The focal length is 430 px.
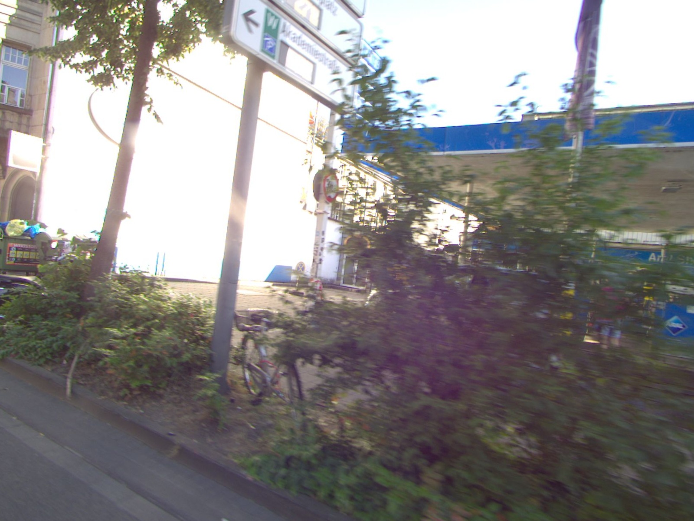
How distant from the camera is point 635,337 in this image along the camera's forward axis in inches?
81.1

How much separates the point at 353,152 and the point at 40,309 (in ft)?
14.4

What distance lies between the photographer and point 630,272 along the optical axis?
93.7 inches

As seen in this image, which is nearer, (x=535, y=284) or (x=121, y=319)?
(x=535, y=284)

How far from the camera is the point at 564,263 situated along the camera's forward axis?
2.61 metres

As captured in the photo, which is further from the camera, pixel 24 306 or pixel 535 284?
pixel 24 306

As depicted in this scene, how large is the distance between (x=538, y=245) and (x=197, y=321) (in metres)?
3.75

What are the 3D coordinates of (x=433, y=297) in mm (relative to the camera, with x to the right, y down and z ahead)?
(605, 252, 3010)

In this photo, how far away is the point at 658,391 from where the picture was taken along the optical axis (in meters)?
5.28

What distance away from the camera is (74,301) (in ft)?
16.6

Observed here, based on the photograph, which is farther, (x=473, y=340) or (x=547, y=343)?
(x=473, y=340)

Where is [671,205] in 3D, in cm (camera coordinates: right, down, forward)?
(912, -149, 1219)

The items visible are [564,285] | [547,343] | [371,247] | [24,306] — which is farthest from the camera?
[24,306]

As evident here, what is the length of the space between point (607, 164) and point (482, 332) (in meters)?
1.38

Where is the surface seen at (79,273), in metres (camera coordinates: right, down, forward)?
(-3.38, 0.16, 5.36)

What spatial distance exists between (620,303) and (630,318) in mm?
83

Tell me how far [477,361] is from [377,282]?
13.1ft

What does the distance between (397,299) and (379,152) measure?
103cm

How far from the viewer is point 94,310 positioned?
5.00 meters

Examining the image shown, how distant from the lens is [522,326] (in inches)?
99.3

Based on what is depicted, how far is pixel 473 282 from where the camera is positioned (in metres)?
3.33

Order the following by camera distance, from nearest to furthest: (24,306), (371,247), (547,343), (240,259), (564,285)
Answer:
(547,343) → (564,285) → (371,247) → (240,259) → (24,306)

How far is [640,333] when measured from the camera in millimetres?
2066
